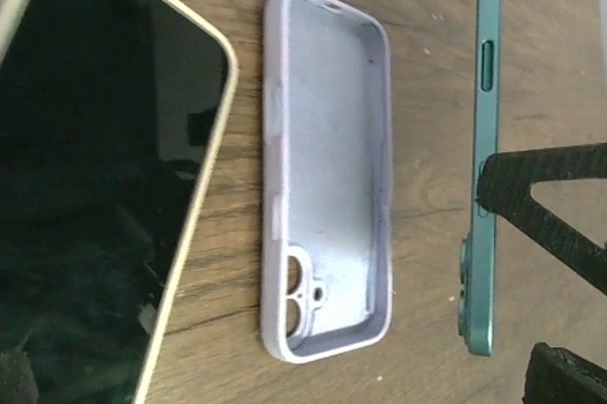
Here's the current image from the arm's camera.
Relative to the cream-edged phone at (42, 226), does the gripper go away from or toward it when sliding slightly right in the camera's view?
=> away from
From the camera's view, to sweep the cream-edged phone at (42, 226) away from the gripper, do you sweep to the right?
=> no
